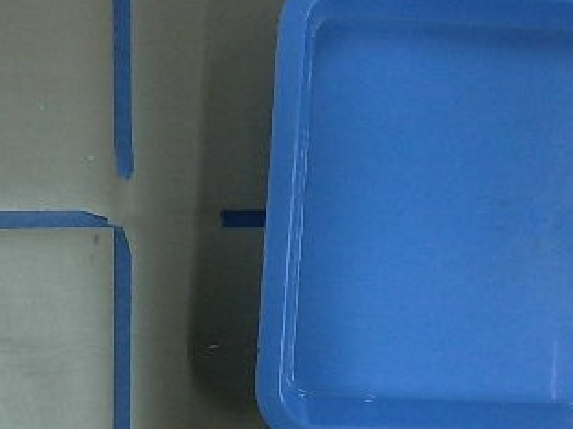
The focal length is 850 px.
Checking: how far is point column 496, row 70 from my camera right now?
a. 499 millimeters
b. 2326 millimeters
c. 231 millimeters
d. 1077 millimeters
a
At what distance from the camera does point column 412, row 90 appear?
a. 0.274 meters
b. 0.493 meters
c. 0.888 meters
b
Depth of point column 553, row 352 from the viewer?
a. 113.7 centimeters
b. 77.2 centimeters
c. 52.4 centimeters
c
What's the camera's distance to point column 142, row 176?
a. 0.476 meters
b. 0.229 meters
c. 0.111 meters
a
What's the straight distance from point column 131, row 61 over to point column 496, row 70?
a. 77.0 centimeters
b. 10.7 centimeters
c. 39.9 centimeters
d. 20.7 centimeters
d
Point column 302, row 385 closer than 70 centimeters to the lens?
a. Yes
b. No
a
